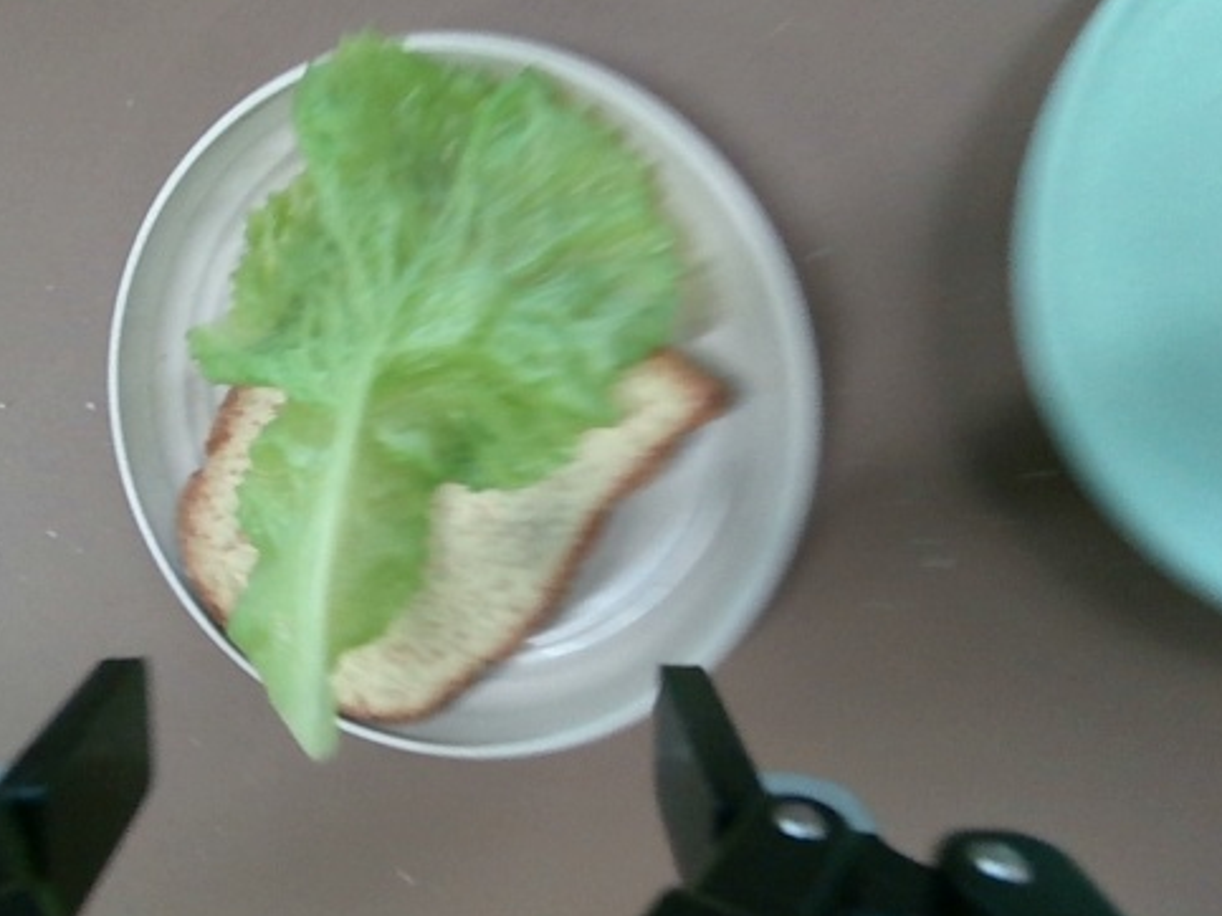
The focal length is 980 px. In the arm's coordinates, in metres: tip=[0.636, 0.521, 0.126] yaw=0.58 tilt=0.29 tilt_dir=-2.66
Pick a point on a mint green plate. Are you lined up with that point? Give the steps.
Mint green plate: at (1147, 208)
Going straight down, the gripper lands at: (540, 532)
Error right in the picture ≈ 0.143 m
Error up in the picture ≈ 0.083 m
Picture right, in the arm's axes = (cos(yaw), sin(yaw)) = (cos(0.58), sin(0.58)) = (0.836, 0.548)
Picture up, in the arm's axes = (-sin(yaw), cos(yaw)) = (-0.548, 0.836)
Move = error right * picture right + error up * picture up = 0.143 * (0.836, 0.548) + 0.083 * (-0.548, 0.836) = (0.074, 0.148) m
Goal = tip + move = (0.636, 0.521) + (0.074, 0.148) = (0.710, 0.669) m
Distance to move = sqrt(0.074^2 + 0.148^2) = 0.165 m
Lined up (within 0.02 m)? 0.165 >= 0.02, so no
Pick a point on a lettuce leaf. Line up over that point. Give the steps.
Lettuce leaf: at (451, 292)
Going straight down, the gripper lands at: (540, 532)
Error right in the picture ≈ -0.019 m
Error up in the picture ≈ 0.064 m
Picture right, in the arm's axes = (cos(yaw), sin(yaw)) = (cos(0.58), sin(0.58)) = (0.836, 0.548)
Picture up, in the arm's axes = (-sin(yaw), cos(yaw)) = (-0.548, 0.836)
Move = error right * picture right + error up * picture up = -0.019 * (0.836, 0.548) + 0.064 * (-0.548, 0.836) = (-0.051, 0.043) m
Goal = tip + move = (0.636, 0.521) + (-0.051, 0.043) = (0.585, 0.564) m
Distance to move = sqrt((-0.051)^2 + 0.043^2) = 0.067 m
Lined up before the move (within 0.02 m)? 0.067 >= 0.02, so no
